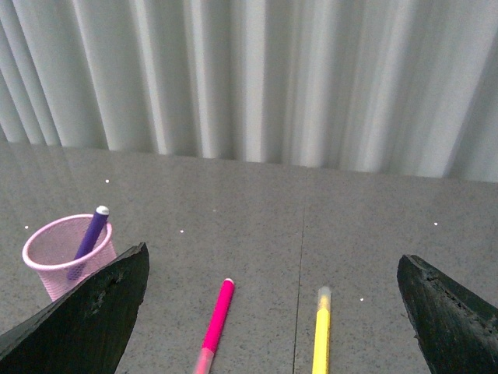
[INFO] fingertips to the cup: 363mm.
[INFO] alignment offset from the gripper's centerline to the pink pen at [218, 315]: Left 44mm; down 229mm.
[INFO] the purple pen at [92, 232] horizontal side vs hand: Left.
[INFO] the pink pen at [218, 315] depth: 351mm.
